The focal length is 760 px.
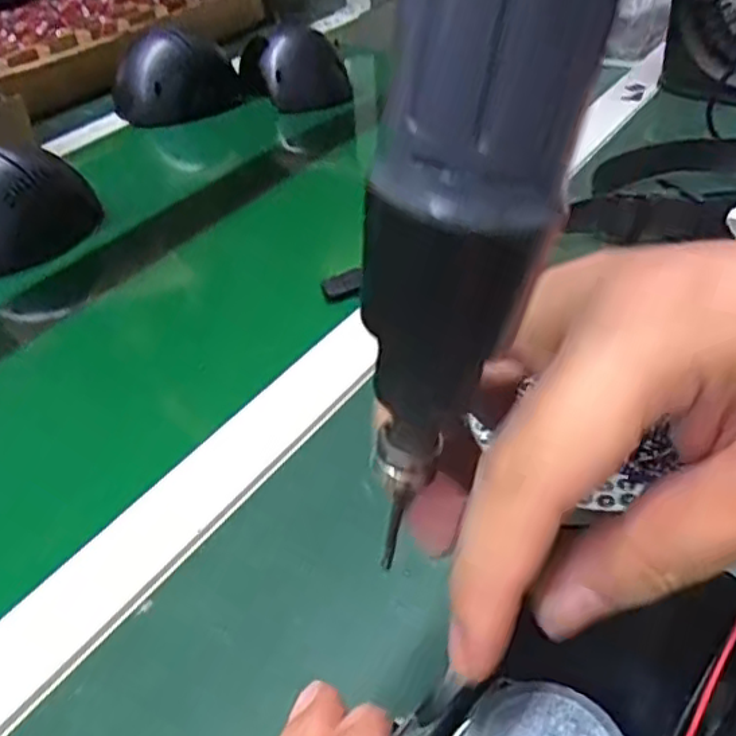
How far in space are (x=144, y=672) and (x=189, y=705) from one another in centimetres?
2.3

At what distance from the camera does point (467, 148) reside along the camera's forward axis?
111 mm

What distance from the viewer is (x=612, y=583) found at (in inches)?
6.58

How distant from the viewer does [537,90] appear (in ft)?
0.357

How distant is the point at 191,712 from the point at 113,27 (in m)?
0.791

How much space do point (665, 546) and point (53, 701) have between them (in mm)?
221

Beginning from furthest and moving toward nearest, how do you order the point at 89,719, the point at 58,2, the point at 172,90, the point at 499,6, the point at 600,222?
the point at 58,2, the point at 172,90, the point at 600,222, the point at 89,719, the point at 499,6

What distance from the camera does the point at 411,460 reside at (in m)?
0.156

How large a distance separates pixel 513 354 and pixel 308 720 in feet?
0.303

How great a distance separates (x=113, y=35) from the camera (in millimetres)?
841

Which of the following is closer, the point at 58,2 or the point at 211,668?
the point at 211,668

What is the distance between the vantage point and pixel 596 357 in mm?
146

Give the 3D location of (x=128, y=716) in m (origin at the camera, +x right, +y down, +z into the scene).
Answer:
(-0.084, 0.122, 0.260)

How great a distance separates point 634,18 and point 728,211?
0.539 metres

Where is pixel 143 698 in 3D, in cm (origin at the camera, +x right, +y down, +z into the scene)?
(-8.0, 11.8, 26.5)

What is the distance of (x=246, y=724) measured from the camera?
0.257m

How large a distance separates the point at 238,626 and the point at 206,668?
19 millimetres

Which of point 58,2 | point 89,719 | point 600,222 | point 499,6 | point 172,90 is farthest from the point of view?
point 58,2

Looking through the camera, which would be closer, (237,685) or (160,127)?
(237,685)

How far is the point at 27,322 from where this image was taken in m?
0.583

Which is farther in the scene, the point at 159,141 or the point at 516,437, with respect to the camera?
the point at 159,141

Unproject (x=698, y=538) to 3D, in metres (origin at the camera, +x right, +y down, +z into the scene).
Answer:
(0.071, 0.037, 0.158)

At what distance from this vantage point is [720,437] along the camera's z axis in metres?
0.160
